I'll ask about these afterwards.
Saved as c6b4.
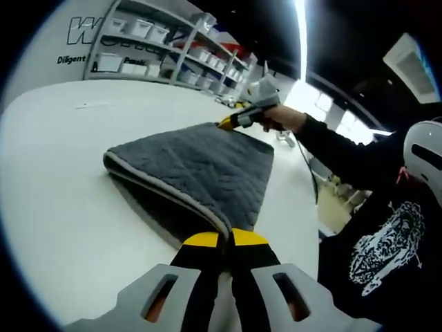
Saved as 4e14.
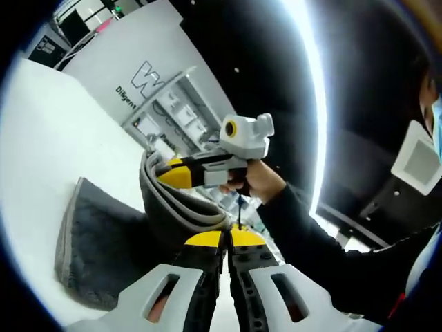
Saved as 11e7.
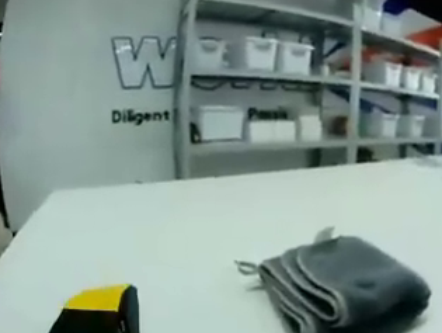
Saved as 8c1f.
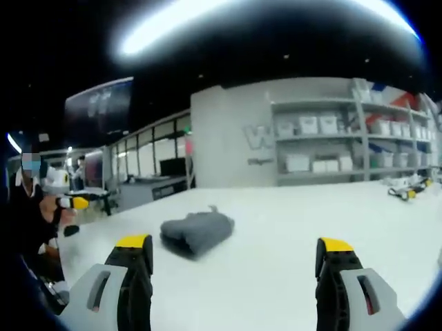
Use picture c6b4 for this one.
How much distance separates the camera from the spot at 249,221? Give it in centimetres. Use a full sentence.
The spot at 249,221 appears at a camera distance of 13.9 cm.
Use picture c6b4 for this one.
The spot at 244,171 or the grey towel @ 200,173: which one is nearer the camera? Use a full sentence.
Of the spot at 244,171 and the grey towel @ 200,173, the lower depth value goes to the grey towel @ 200,173.
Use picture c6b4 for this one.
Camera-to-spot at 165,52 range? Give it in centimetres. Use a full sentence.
The z-distance from the camera to the spot at 165,52 is 200.1 cm.
